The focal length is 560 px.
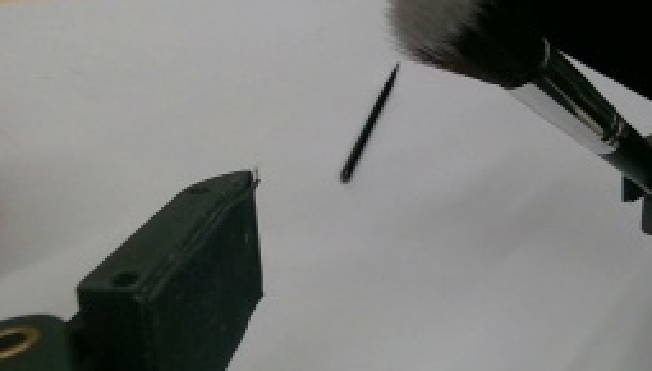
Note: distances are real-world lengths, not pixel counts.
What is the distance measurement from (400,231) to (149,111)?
153 mm

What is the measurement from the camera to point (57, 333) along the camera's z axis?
68 millimetres

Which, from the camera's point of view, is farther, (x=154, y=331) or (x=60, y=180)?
(x=60, y=180)

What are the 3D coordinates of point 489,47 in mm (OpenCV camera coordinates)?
(29, -24, 93)

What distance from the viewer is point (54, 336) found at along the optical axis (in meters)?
0.07

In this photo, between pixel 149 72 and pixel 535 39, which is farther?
pixel 149 72

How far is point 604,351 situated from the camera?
9.38 inches

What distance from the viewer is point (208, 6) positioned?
1.419 feet

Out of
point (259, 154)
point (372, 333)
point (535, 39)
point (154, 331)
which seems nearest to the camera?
point (154, 331)

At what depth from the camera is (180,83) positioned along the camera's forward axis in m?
0.35

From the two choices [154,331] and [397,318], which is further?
[397,318]

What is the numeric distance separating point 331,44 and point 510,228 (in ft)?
0.68

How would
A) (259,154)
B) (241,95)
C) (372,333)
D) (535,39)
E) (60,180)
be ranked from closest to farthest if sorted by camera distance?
(535,39), (372,333), (60,180), (259,154), (241,95)

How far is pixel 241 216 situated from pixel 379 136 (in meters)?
0.26

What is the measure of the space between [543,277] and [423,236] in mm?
65

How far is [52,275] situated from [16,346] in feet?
0.59

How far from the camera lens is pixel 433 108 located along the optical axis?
14.88 inches

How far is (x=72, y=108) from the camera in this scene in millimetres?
311

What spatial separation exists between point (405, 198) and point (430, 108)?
102 mm

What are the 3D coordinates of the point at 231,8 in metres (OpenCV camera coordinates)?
(-0.071, -0.136, 0.438)

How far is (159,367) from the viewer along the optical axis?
0.07 meters

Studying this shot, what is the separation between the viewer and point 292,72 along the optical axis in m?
0.38

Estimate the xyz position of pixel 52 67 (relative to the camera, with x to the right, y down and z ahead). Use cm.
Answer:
(-15.1, -6.6, 33.6)
